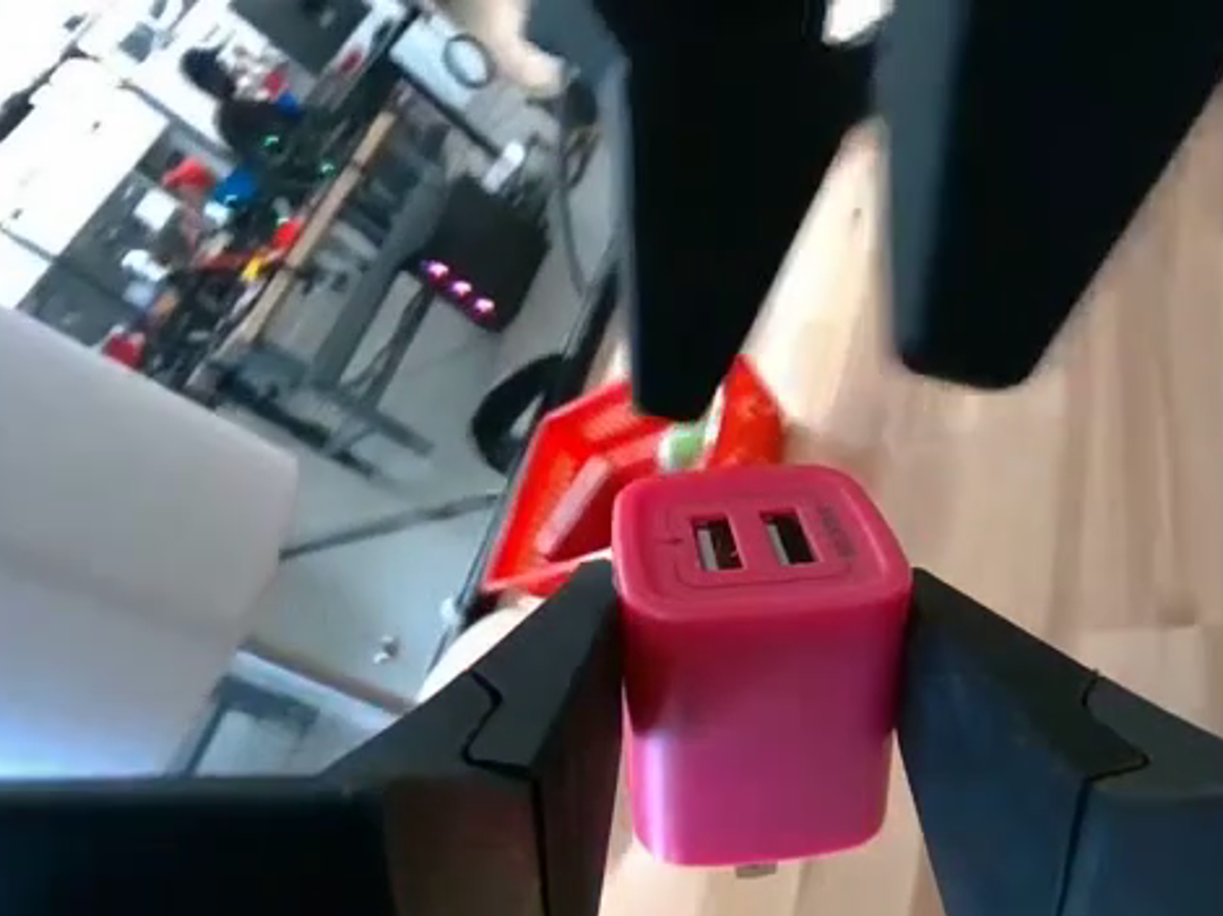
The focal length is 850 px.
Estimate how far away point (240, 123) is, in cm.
348.8
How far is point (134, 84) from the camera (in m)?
3.364
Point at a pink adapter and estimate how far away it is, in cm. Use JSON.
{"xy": [763, 571], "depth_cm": 9.3}
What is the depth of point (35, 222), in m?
3.317
